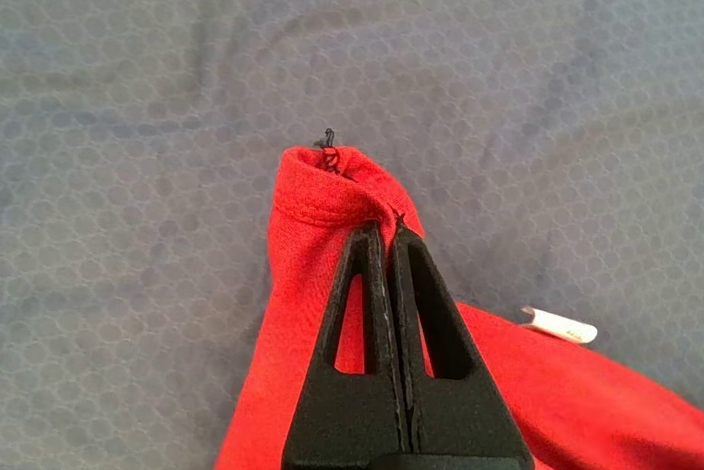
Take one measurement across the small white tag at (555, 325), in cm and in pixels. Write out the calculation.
Real size ≈ 2.7 cm
Edge pixels: (529, 317), (595, 337)
Apparent size = √((595 - 529)² + (337 - 317)²) = 69 px
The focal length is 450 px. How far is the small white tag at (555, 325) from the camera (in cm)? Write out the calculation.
Distance from the camera = focal length · real size / apparent size = 450 · 2.7 / 69 = 17.6 cm
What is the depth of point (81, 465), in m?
0.157
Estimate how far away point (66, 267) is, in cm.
16.0
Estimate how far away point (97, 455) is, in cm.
15.8
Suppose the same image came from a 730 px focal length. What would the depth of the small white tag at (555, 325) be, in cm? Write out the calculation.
Distance from the camera = focal length · real size / apparent size = 730 · 2.7 / 69 = 28.6 cm
